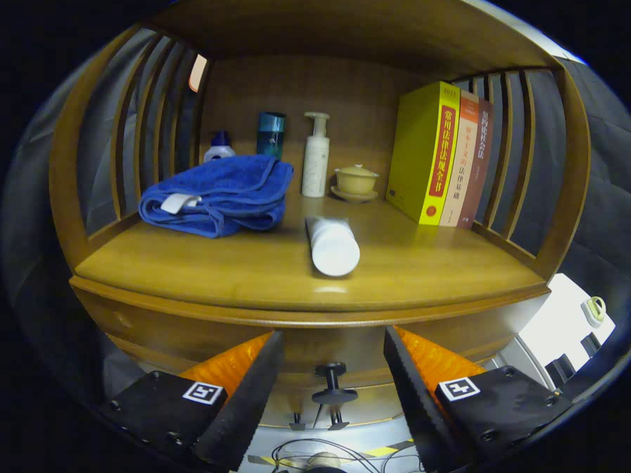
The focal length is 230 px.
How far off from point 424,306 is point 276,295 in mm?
114

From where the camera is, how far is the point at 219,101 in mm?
373

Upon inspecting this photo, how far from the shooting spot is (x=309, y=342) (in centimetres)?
14.8

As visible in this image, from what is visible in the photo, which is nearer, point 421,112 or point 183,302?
point 183,302

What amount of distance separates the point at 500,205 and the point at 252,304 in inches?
15.84

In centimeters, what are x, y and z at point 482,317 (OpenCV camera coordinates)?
(15.6, 8.7, 16.3)

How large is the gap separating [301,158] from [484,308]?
0.423 m

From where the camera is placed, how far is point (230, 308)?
14.9cm

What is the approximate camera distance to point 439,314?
0.489 ft

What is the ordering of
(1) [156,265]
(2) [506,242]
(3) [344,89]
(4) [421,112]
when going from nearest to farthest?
(1) [156,265] < (2) [506,242] < (4) [421,112] < (3) [344,89]

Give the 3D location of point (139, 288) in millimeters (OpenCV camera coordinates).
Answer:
(-148, 47, 146)

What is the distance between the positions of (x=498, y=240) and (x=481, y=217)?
8.3 cm

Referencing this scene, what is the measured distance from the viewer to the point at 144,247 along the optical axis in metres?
0.201

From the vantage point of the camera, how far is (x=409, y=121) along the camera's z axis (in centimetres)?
35.4

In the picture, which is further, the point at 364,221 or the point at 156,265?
the point at 364,221

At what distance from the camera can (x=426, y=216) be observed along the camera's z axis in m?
0.332

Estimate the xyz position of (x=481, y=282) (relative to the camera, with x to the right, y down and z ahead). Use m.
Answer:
(0.164, 0.051, 0.182)

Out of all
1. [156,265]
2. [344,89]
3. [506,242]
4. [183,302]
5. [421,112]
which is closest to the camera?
[183,302]

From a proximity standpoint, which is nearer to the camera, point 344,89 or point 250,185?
point 250,185

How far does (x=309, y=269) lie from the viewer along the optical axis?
0.193 meters

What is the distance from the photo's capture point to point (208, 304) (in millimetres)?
149

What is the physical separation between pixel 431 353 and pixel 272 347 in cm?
9.1

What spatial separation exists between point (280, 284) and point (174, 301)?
0.087m
